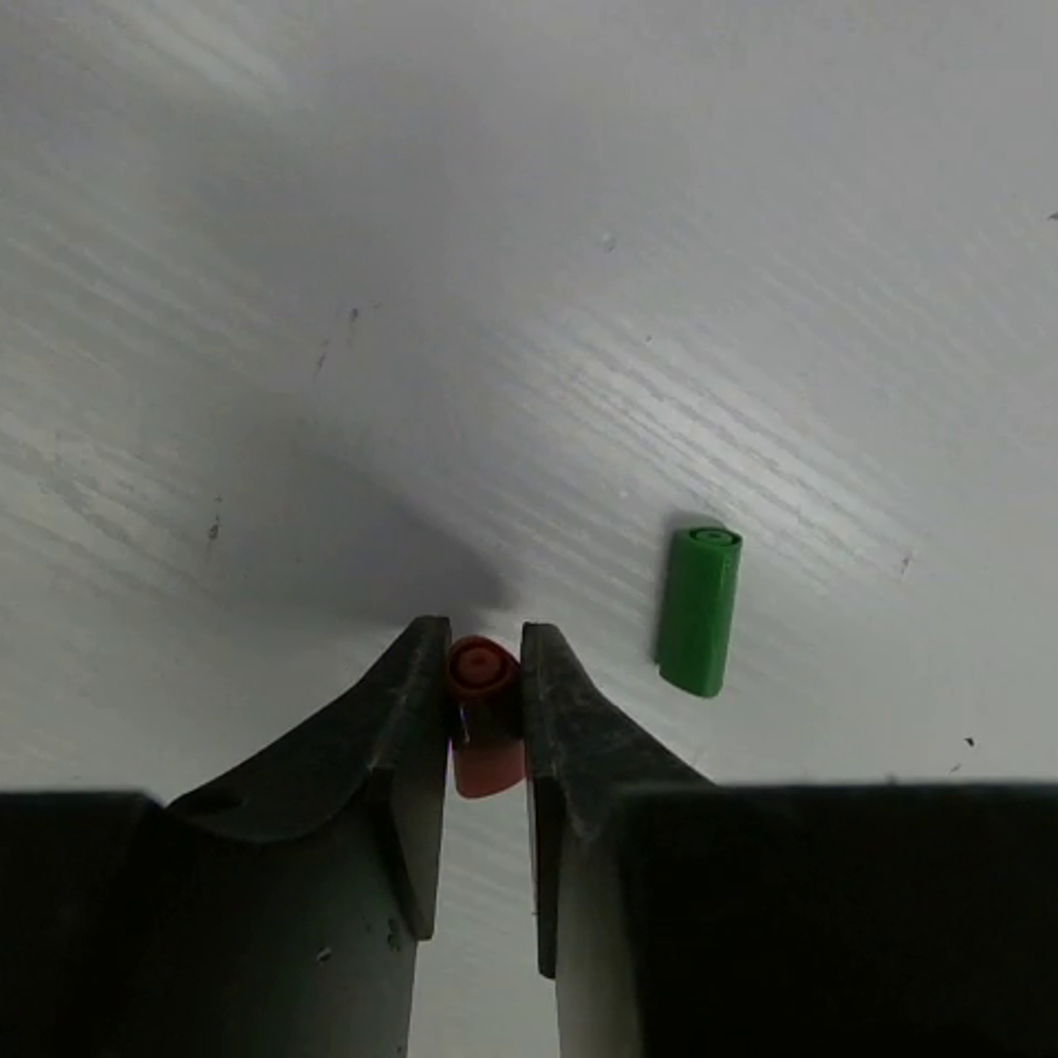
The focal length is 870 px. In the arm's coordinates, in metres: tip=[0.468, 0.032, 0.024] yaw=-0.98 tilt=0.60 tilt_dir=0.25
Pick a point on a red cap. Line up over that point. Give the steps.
Red cap: at (488, 757)
Spot straight below the gripper: (485, 635)
Gap right in the picture ~ -0.003 m
Gap up in the picture ~ -0.012 m
Picture right, in the arm's axes = (cos(yaw), sin(yaw)) = (cos(-0.98), sin(-0.98)) = (0.557, -0.830)
Picture up, in the arm's axes = (-sin(yaw), cos(yaw)) = (0.830, 0.557)
Move = gap right * picture right + gap up * picture up = -0.003 * (0.557, -0.830) + (-0.012) * (0.830, 0.557) = (-0.012, -0.004) m
Goal = tip + move = (0.468, 0.032) + (-0.012, -0.004) = (0.456, 0.028) m
Distance to move = sqrt((-0.012)**2 + (-0.004)**2) = 0.013 m
Lined up already (within 0.02 m)? 0.013 < 0.02, so yes
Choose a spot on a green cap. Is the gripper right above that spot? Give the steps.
Green cap: at (699, 611)
Spot straight below the gripper: (485, 635)
Gap right in the picture ~ 0.039 m
Gap up in the picture ~ 0.001 m
Picture right, in the arm's axes = (cos(yaw), sin(yaw)) = (cos(-0.98), sin(-0.98)) = (0.557, -0.830)
Picture up, in the arm's axes = (-sin(yaw), cos(yaw)) = (0.830, 0.557)
Move = gap right * picture right + gap up * picture up = 0.039 * (0.557, -0.830) + 0.001 * (0.830, 0.557) = (0.023, -0.032) m
Goal = tip + move = (0.468, 0.032) + (0.023, -0.032) = (0.491, 0.000) m
Distance to move = sqrt(0.023**2 + (-0.032)**2) = 0.039 m
Lined up (within 0.02 m)? 0.039 >= 0.02, so no
